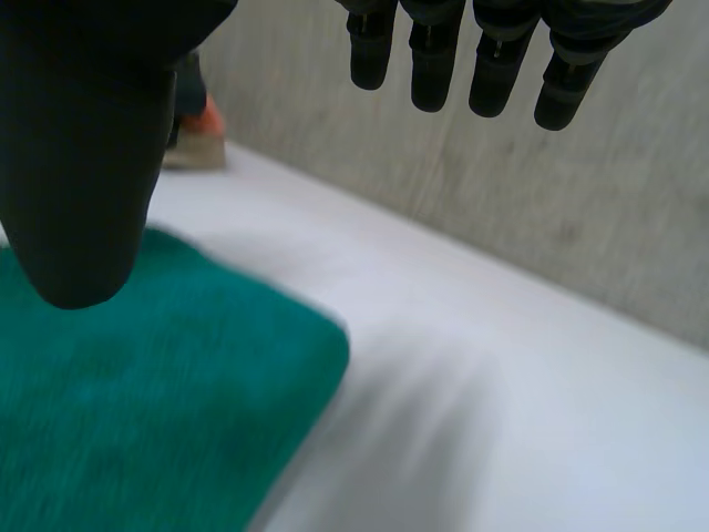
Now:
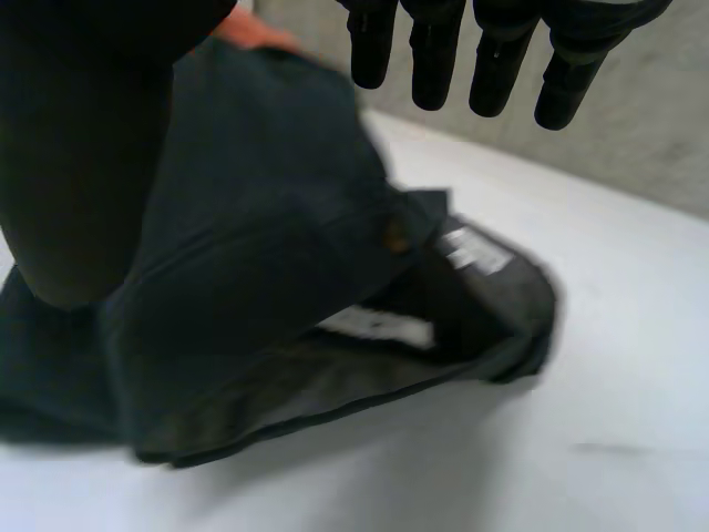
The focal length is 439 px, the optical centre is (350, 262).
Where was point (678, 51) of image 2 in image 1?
[568, 140]
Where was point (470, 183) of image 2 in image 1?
[363, 249]
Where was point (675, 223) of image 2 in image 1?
[565, 305]
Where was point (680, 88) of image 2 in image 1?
[571, 174]
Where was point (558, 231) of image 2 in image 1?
[442, 309]
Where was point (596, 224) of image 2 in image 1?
[485, 303]
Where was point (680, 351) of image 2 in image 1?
[540, 464]
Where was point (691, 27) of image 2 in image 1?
[578, 120]
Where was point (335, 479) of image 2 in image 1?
out of view
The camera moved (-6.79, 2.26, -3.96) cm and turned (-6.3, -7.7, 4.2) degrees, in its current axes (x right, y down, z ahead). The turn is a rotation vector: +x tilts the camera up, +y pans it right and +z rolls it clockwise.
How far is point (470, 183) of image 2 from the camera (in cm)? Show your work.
Match in image 1: (363, 249)
Lens distortion: small
Without the rotation = (363, 249) rotated by (6.3, 7.7, -4.2) degrees = (420, 197)
Shift in x = 420 - 470 = -50 px
Pixels from centre = 420 - 350 = 70 px
Depth = (focal length * move right - pixels from centre * move ahead) / shift = (439 * (-6.79) - 70 * (-3.96)) / (-50) = (-2980.81 - (-277.2)) / (-50) = -2703.61 / (-50) = 54.1 cm
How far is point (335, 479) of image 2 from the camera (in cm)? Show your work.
Match in image 1: out of view, so can't triangulate
Estimated depth: about 19.9 cm
